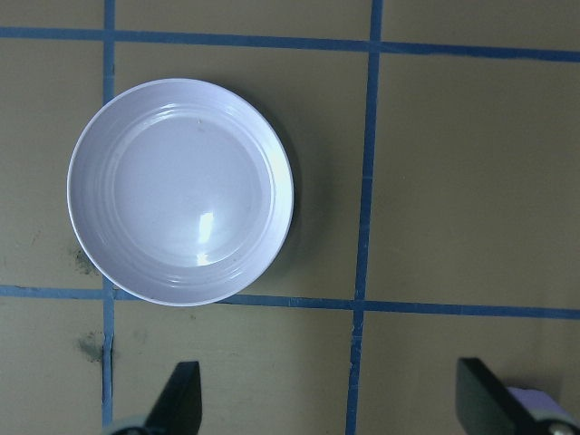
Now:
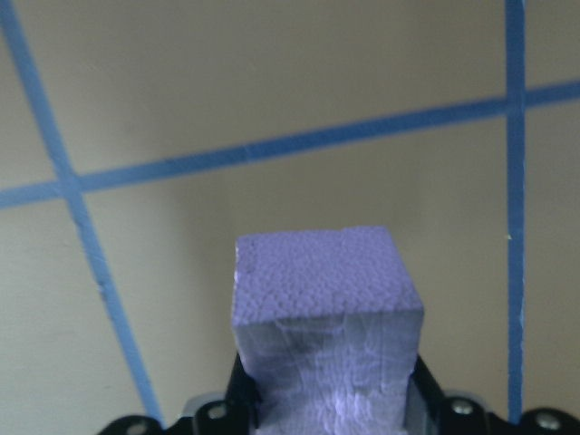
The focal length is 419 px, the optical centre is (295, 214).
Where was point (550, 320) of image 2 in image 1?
out of view
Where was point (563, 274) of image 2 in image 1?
out of view
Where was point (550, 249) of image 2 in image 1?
out of view
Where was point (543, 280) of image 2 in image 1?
out of view
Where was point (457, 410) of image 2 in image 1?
on the gripper
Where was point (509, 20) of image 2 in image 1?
out of view
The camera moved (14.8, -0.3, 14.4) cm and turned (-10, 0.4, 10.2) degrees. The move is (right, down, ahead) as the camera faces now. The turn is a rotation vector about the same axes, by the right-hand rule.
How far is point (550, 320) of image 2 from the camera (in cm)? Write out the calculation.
Match in image 1: out of view, so can't triangulate
Estimated depth ≈ 29.5 cm
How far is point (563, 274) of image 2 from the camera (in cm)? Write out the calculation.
Match in image 1: out of view, so can't triangulate
Estimated depth ≈ 28.6 cm
